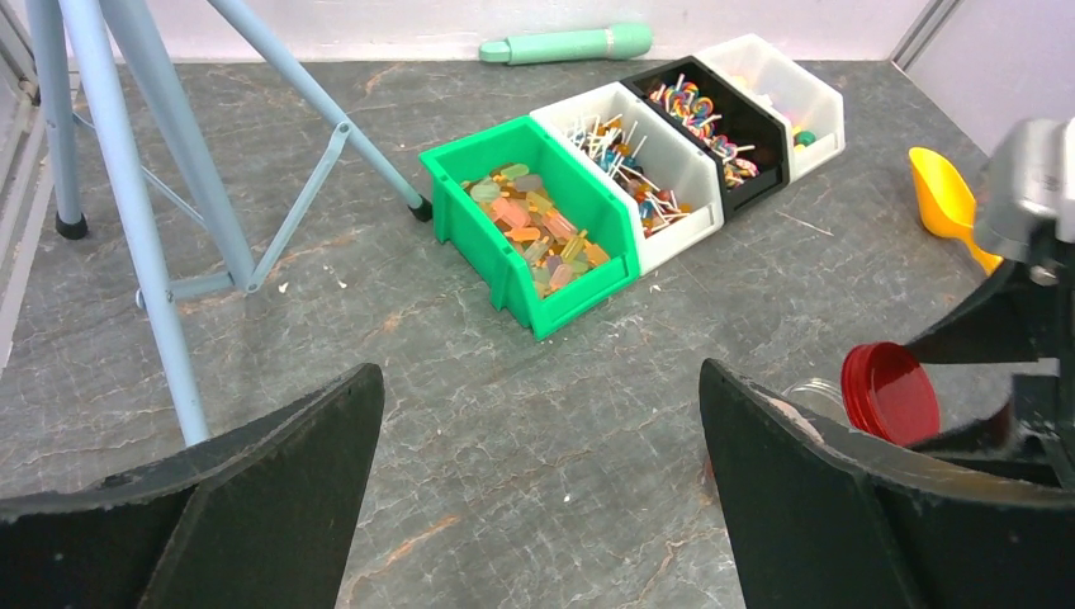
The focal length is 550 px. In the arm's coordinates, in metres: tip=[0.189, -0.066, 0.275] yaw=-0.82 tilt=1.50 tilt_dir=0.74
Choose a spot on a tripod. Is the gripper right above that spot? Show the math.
Tripod: pixel (109, 126)
Spot straight below the gripper: (481, 564)
Gap right in the image ≈ -0.184 m
Gap up in the image ≈ 0.132 m
Image right, in the arm's axes = (cos(yaw), sin(yaw)) = (cos(-0.82), sin(-0.82)) = (0.682, -0.731)
Image up, in the arm's axes = (-sin(yaw), cos(yaw)) = (0.731, 0.682)
Move = gap right × image right + gap up × image up = -0.184 × (0.682, -0.731) + 0.132 × (0.731, 0.682) = (-0.029, 0.225) m
Goal = tip + move = (0.189, -0.066) + (-0.029, 0.225) = (0.160, 0.159) m
Length of the move = √((-0.029)² + 0.225²) = 0.227 m
Lined up (within 0.02 m)? 0.227 ≥ 0.02, so no
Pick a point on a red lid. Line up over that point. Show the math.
Red lid: pixel (890, 399)
Spot straight below the gripper: (481, 564)
Gap right in the image ≈ 0.203 m
Gap up in the image ≈ 0.055 m
Image right, in the arm's axes = (cos(yaw), sin(yaw)) = (cos(-0.82), sin(-0.82)) = (0.682, -0.731)
Image up, in the arm's axes = (-sin(yaw), cos(yaw)) = (0.731, 0.682)
Move = gap right × image right + gap up × image up = 0.203 × (0.682, -0.731) + 0.055 × (0.731, 0.682) = (0.179, -0.111) m
Goal = tip + move = (0.189, -0.066) + (0.179, -0.111) = (0.368, -0.177) m
Length of the move = √(0.179² + (-0.111)²) = 0.211 m
Already lined up (within 0.02 m)? 0.211 ≥ 0.02, so no
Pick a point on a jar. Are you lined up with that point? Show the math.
Jar: pixel (815, 387)
Spot straight below the gripper: (481, 564)
Gap right in the image ≈ 0.289 m
Gap up in the image ≈ 0.152 m
Image right, in the arm's axes = (cos(yaw), sin(yaw)) = (cos(-0.82), sin(-0.82)) = (0.682, -0.731)
Image up, in the arm's axes = (-sin(yaw), cos(yaw)) = (0.731, 0.682)
Move = gap right × image right + gap up × image up = 0.289 × (0.682, -0.731) + 0.152 × (0.731, 0.682) = (0.308, -0.108) m
Goal = tip + move = (0.189, -0.066) + (0.308, -0.108) = (0.497, -0.174) m
Length of the move = √(0.308² + (-0.108)²) = 0.326 m
Lined up (within 0.02 m)? 0.326 ≥ 0.02, so no
